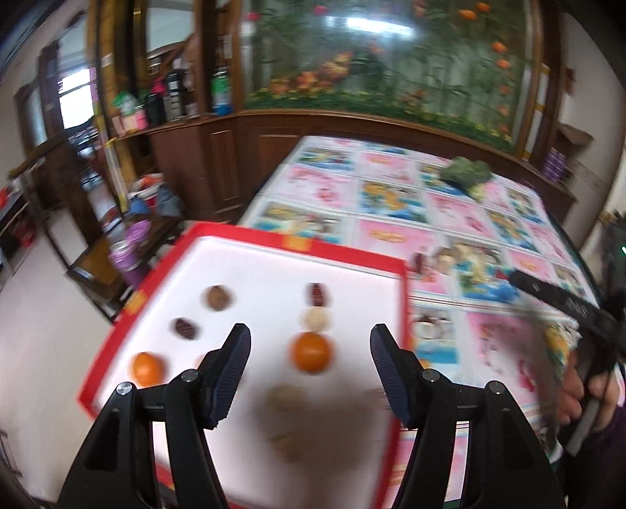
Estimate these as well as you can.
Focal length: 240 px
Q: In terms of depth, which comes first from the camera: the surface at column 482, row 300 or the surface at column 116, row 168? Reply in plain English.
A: Depth-wise, of the surface at column 482, row 300 and the surface at column 116, row 168, the nearer is the surface at column 482, row 300.
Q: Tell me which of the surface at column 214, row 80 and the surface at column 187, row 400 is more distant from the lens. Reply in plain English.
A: In terms of distance to the camera, between the surface at column 214, row 80 and the surface at column 187, row 400 the larger belongs to the surface at column 214, row 80.
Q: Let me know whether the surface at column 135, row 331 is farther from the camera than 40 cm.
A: No
